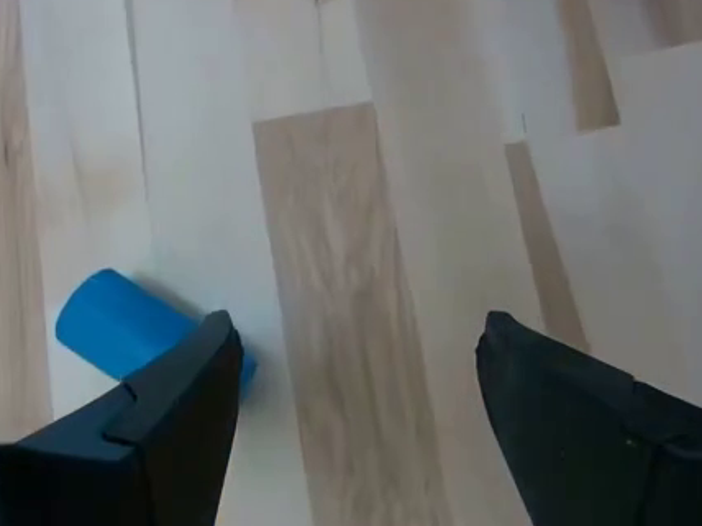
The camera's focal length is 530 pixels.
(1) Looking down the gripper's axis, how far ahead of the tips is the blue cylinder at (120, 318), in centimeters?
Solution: 5
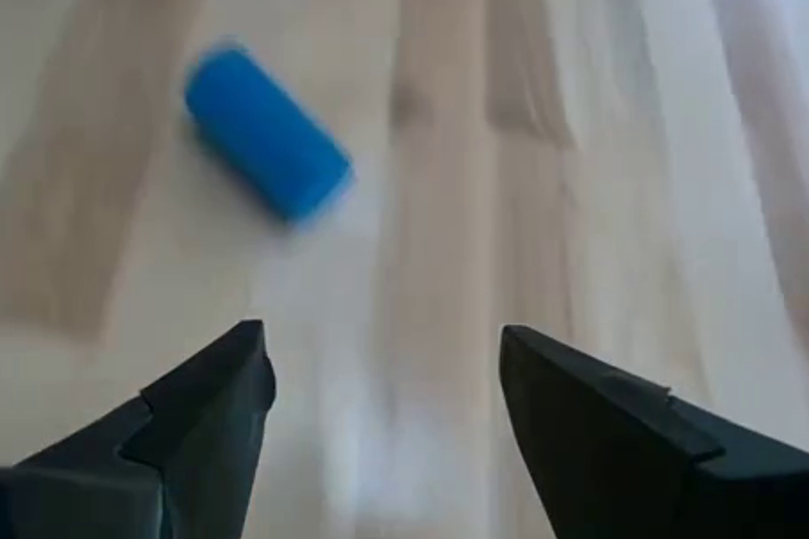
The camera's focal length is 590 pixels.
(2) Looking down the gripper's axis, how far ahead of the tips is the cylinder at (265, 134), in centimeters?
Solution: 10
